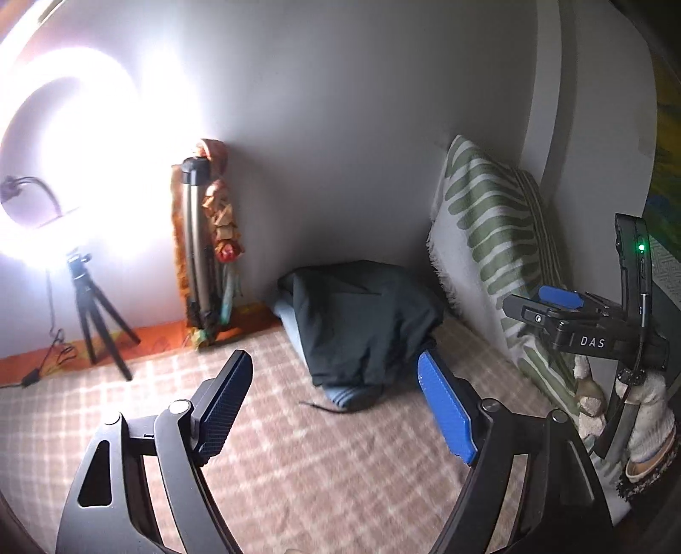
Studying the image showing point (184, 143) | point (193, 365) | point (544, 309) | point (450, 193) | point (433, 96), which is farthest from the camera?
point (450, 193)

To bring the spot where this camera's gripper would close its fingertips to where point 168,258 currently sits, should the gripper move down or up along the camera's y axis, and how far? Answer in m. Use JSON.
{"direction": "up", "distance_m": 0.073}

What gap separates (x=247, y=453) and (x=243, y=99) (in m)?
0.486

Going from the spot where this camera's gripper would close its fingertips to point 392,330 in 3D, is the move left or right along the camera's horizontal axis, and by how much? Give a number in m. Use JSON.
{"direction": "right", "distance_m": 0.082}

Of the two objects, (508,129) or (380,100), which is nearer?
(380,100)

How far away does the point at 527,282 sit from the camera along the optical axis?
518mm

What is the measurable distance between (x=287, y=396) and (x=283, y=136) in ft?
1.316

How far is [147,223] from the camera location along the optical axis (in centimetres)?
31.2

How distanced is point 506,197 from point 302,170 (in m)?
0.490

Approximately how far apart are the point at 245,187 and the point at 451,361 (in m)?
0.491

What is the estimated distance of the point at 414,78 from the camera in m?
0.409

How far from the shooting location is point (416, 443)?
306mm

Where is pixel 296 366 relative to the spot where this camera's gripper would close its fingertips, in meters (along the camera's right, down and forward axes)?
(-0.063, 0.102, 0.274)

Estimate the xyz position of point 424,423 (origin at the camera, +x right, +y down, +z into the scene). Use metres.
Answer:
(0.134, 0.214, 0.337)

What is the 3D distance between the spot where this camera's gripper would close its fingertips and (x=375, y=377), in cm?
23.6

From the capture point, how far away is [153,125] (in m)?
0.242

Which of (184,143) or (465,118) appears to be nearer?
(184,143)

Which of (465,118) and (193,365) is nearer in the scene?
(193,365)

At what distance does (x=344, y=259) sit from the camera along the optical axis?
0.582 metres

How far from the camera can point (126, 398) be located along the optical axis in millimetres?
272

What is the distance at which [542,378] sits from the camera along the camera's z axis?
43.8 cm

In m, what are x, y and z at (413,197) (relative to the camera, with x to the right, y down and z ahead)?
(0.185, -0.201, 0.590)

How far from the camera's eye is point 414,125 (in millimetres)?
478

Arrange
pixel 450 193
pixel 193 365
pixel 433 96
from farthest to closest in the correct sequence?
1. pixel 450 193
2. pixel 433 96
3. pixel 193 365

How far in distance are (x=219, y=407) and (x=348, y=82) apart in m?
0.488

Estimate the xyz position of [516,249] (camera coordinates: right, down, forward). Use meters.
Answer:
(0.415, -0.074, 0.498)

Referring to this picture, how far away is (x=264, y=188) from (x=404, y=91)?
0.350 metres
